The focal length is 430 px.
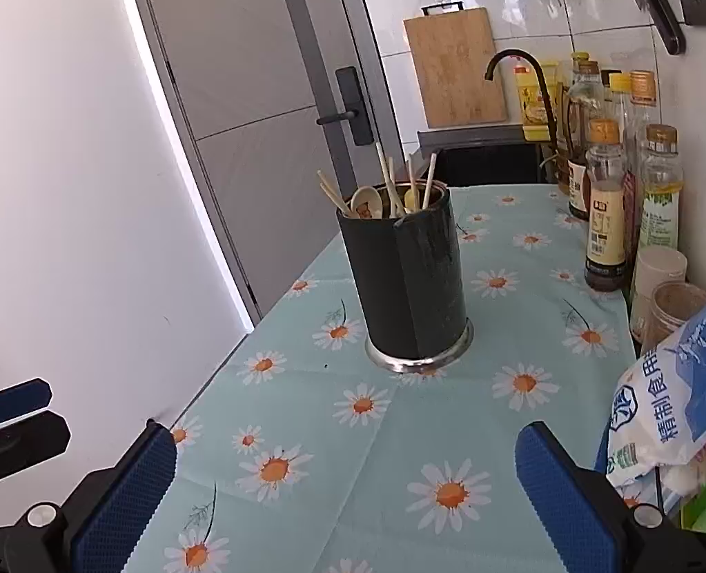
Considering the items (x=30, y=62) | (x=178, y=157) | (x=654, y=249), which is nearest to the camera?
(x=654, y=249)

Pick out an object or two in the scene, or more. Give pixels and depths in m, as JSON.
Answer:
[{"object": "spoon", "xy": [368, 200], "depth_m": 0.436}]

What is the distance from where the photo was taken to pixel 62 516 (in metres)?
0.061

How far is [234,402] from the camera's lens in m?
0.445

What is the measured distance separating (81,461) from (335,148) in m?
1.508

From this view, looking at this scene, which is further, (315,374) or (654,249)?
(315,374)

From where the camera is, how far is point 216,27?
1.339 meters

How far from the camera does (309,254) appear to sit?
1.784m

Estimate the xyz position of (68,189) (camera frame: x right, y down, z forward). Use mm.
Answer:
(-1019, -367, 1251)

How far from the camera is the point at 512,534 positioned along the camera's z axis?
0.244 m

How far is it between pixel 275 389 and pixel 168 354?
143.3cm

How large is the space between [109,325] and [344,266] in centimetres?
120.2

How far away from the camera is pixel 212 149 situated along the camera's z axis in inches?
64.99

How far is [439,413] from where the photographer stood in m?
0.366

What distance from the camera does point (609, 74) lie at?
1.446 feet

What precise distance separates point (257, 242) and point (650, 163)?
1.672 m

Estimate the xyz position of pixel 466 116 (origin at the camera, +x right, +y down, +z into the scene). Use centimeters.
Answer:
(35.1, -53.0, 121.3)

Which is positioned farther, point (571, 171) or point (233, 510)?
point (571, 171)
